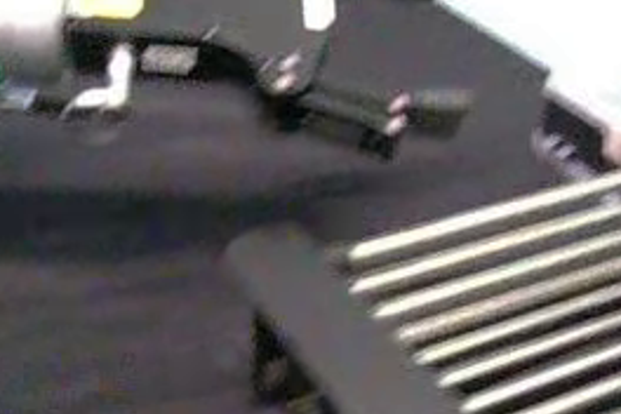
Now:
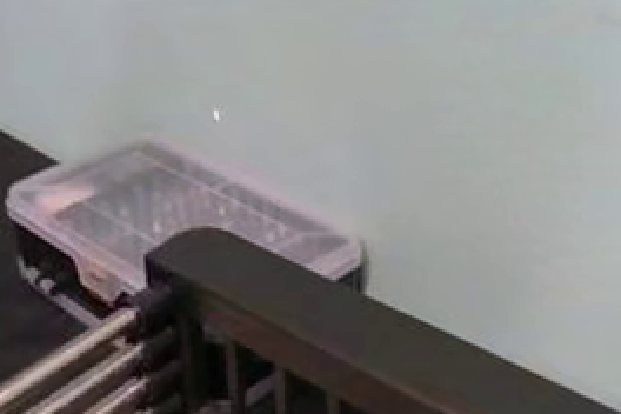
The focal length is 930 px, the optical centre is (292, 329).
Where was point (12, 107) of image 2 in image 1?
[525, 17]
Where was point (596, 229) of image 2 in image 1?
out of view
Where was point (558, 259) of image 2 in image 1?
out of view
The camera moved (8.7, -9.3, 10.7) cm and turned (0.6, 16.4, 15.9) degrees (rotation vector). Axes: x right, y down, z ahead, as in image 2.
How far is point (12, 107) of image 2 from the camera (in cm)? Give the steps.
Match in image 1: (525, 17)
Lens distortion: small
Corrected for the turn = (525, 17) rotated by (-0.6, -16.4, -15.9) degrees = (167, 18)
Disparity in x = 167 - 12 = 155 px
Pixels from centre = 167 - 292 = -125 px
Depth = (focal length * move right - pixels from centre * move ahead) / disparity = (930 * 8.7 - (-125) * 10.7) / 155 = (8091 - (-1337.5)) / 155 = 9428.5 / 155 = 60.8 cm
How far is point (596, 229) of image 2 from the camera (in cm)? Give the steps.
Match in image 1: out of view, so can't triangulate
Depth ~ 32.0 cm
